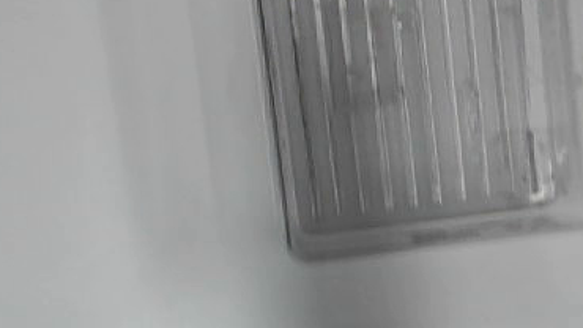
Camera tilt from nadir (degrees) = 3
